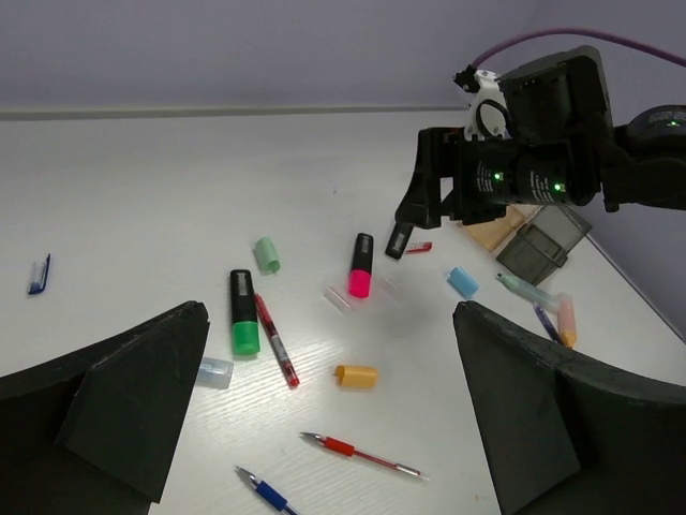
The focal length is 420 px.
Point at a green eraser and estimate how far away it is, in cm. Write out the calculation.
Pixel: (265, 252)
Endpoints: (260, 238), (272, 273)
Span in pixels = √((272 - 260)² + (273 - 238)²) = 37 px
Physical span ≈ 4.4 cm
Distance = focal length × physical span / span in pixels = 420 × 4.4 / 37 = 49.9 cm
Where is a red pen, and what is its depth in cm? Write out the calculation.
Pixel: (282, 356)
Endpoints: (255, 295), (295, 386)
Span in pixels = √((295 - 255)² + (386 - 295)²) = 99 px
Physical span ≈ 11.2 cm
Distance = focal length × physical span / span in pixels = 420 × 11.2 / 99 = 47.5 cm
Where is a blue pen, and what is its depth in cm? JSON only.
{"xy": [263, 488], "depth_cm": 35.9}
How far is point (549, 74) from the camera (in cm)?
29.7
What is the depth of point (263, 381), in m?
0.42
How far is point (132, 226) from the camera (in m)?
0.48
